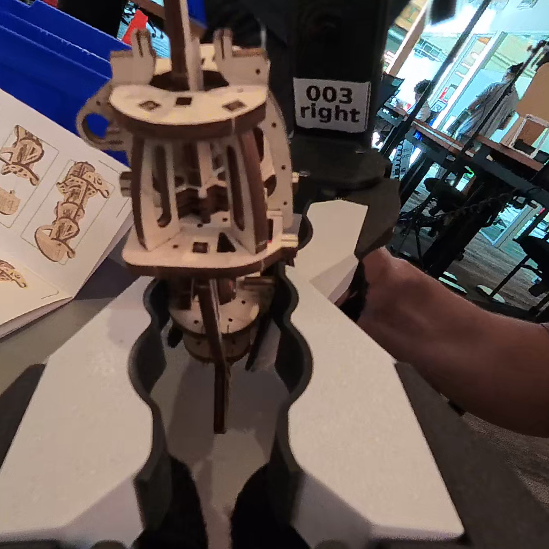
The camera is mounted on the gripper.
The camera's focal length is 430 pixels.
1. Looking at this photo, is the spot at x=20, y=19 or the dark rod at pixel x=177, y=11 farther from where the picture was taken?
the spot at x=20, y=19
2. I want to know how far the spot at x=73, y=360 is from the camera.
3.5 in
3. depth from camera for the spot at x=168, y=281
4.6 in
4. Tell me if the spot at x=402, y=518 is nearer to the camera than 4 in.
yes
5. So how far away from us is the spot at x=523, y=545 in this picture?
2.4 in
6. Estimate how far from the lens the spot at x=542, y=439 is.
76.4 in
